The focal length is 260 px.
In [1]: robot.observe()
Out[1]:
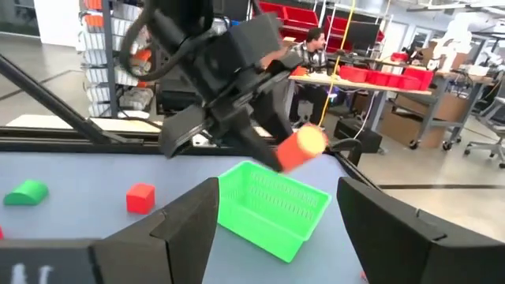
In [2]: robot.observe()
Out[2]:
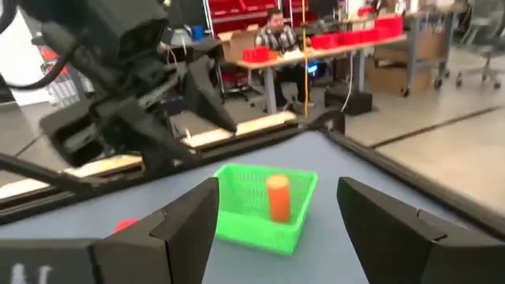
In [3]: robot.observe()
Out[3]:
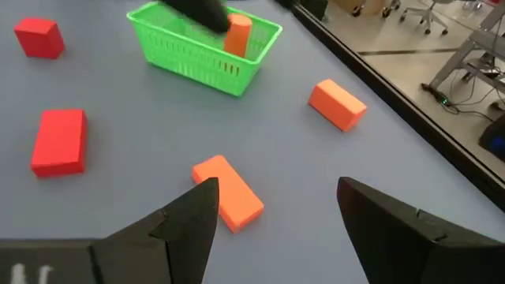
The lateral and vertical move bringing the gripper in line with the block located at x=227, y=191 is 0.031 m to the left and 0.050 m down.
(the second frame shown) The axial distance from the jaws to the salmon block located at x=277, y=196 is 0.198 m.
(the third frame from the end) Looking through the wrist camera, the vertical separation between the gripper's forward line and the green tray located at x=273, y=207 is 0.182 m down.
